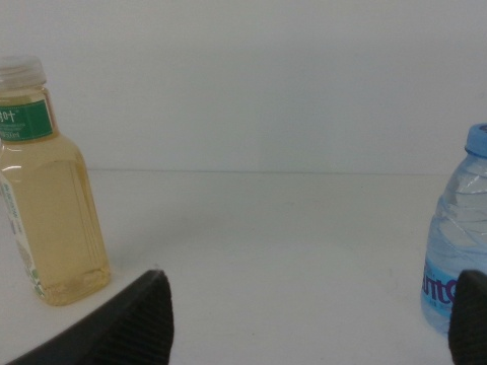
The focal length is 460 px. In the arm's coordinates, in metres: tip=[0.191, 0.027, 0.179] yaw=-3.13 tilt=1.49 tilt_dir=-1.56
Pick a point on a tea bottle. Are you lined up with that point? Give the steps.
Tea bottle: pixel (45, 193)
Where the gripper would land if lowered vertically: below the picture
Offset right in the picture ≈ -0.191 m
Offset up in the picture ≈ 0.223 m
Picture right, in the arm's axes = (cos(yaw), sin(yaw)) = (cos(-3.13), sin(-3.13)) = (-1.000, -0.012)
Picture up, in the arm's axes = (-sin(yaw), cos(yaw)) = (0.012, -1.000)
Move = offset right × picture right + offset up × picture up = -0.191 × (-1.000, -0.012) + 0.223 × (0.012, -1.000) = (0.194, -0.221) m
New position = tip + move = (0.191, 0.027) + (0.194, -0.221) = (0.385, -0.194) m
Length of the move = √(0.194² + (-0.221)²) = 0.294 m
Lined up (within 0.02 m)? 0.294 ≥ 0.02, so no
